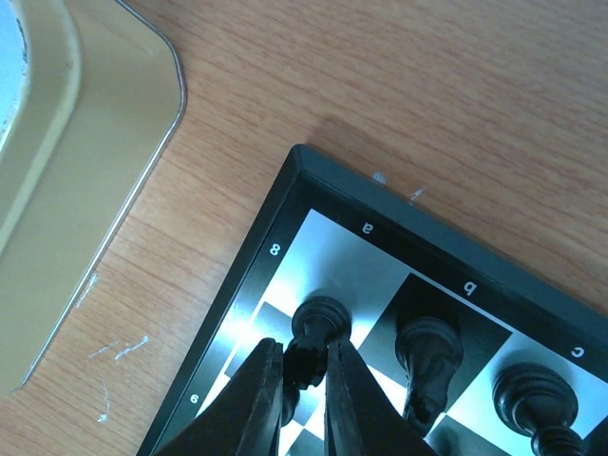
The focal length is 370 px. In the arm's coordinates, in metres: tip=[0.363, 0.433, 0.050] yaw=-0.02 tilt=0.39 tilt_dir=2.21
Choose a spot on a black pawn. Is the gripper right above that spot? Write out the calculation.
Black pawn: at (535, 401)
Going straight down, the gripper lands at: (309, 352)
Offset right in the image ≈ 0.055 m
Offset up in the image ≈ -0.012 m
Image right, in the arm's axes = (cos(yaw), sin(yaw)) = (cos(-0.02), sin(-0.02)) = (1.000, -0.020)
Image up, in the arm's axes = (-sin(yaw), cos(yaw)) = (0.020, 1.000)
Move = offset right × image right + offset up × image up = 0.055 × (1.000, -0.020) + (-0.012) × (0.020, 1.000) = (0.055, -0.013) m
New position = tip + move = (0.363, 0.433) + (0.055, -0.013) = (0.418, 0.420) m
Length of the move = √(0.055² + (-0.013)²) = 0.057 m
Lined up (within 0.02 m)? 0.057 ≥ 0.02, so no
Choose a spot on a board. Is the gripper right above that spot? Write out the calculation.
Board: at (332, 235)
Going straight down, the gripper lands at: (309, 352)
Offset right in the image ≈ 0.002 m
Offset up in the image ≈ 0.027 m
Image right, in the arm's axes = (cos(yaw), sin(yaw)) = (cos(-0.02), sin(-0.02)) = (1.000, -0.020)
Image up, in the arm's axes = (-sin(yaw), cos(yaw)) = (0.020, 1.000)
Move = offset right × image right + offset up × image up = 0.002 × (1.000, -0.020) + 0.027 × (0.020, 1.000) = (0.003, 0.027) m
New position = tip + move = (0.363, 0.433) + (0.003, 0.027) = (0.366, 0.460) m
Length of the move = √(0.003² + 0.027²) = 0.027 m
Lined up (within 0.02 m)? 0.027 ≥ 0.02, so no
